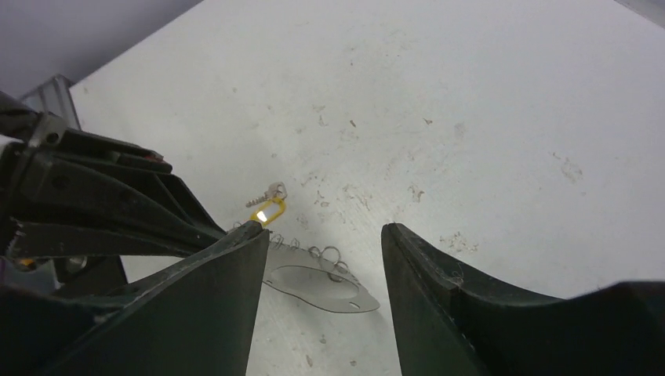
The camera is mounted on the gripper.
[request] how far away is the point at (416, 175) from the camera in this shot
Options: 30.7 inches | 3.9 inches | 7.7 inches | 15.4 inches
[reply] 15.4 inches
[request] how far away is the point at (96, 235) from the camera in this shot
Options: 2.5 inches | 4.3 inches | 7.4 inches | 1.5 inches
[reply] 7.4 inches
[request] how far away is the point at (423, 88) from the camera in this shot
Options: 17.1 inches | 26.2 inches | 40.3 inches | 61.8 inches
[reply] 17.1 inches
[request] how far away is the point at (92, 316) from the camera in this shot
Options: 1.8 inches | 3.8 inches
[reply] 1.8 inches
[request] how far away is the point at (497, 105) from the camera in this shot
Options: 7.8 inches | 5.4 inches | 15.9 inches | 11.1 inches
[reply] 15.9 inches
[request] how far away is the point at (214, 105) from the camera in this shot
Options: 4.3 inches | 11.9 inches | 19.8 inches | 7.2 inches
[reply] 19.8 inches
